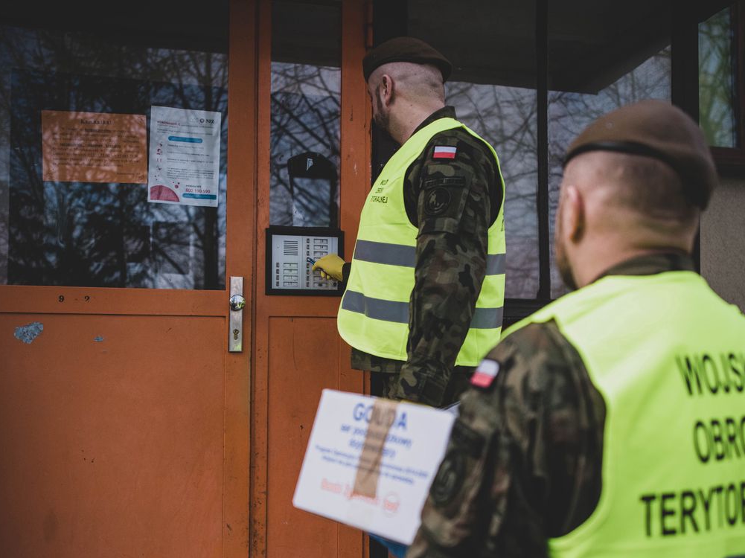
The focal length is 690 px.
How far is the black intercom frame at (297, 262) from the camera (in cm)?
280.7
